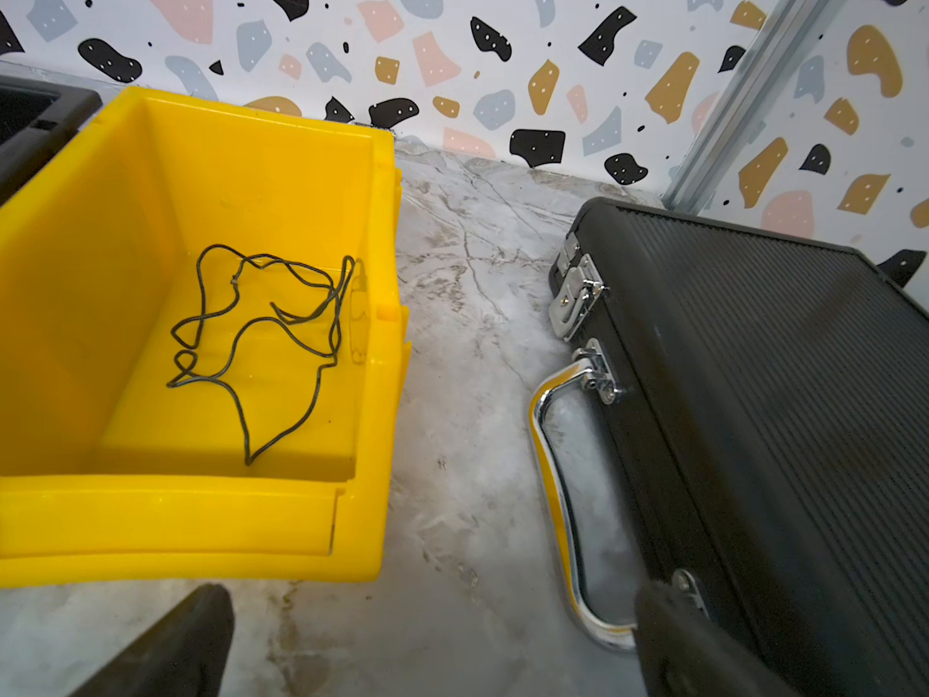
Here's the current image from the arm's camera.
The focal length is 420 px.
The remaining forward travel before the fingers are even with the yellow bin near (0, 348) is 4.3 centimetres.
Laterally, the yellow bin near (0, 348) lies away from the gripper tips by 12.1 centimetres left.
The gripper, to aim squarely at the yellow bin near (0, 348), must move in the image up.
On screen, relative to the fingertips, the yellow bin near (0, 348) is higher.
